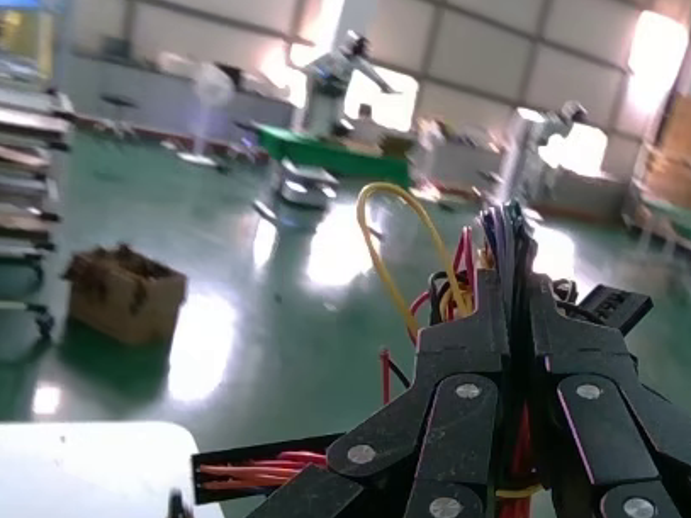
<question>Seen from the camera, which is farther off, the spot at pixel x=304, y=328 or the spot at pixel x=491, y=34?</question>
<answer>spot at pixel x=491, y=34</answer>
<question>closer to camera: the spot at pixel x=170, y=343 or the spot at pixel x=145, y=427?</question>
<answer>spot at pixel x=145, y=427</answer>
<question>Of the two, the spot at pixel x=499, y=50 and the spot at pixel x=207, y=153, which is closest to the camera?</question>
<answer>spot at pixel x=207, y=153</answer>
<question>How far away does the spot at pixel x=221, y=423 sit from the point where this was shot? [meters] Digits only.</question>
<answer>2.88</answer>
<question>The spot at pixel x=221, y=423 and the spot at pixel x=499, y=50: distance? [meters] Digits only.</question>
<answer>7.47</answer>
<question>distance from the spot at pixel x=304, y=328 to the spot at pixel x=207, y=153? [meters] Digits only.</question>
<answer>4.12</answer>
